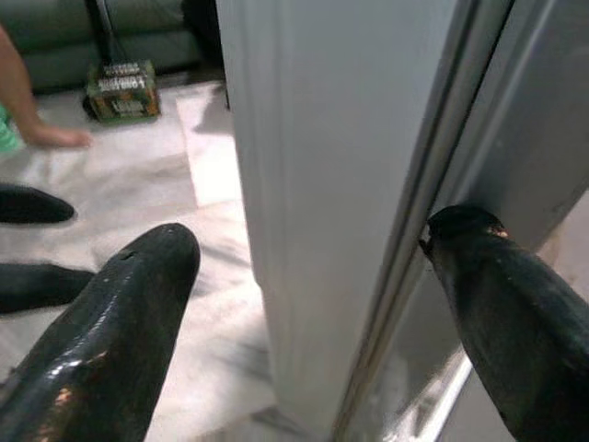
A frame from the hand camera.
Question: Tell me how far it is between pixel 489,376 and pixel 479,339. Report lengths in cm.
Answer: around 0.7cm

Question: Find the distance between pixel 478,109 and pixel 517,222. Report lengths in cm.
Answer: around 3.4cm

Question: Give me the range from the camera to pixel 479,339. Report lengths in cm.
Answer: around 7.8cm

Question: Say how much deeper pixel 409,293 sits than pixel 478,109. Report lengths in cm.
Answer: around 5.7cm

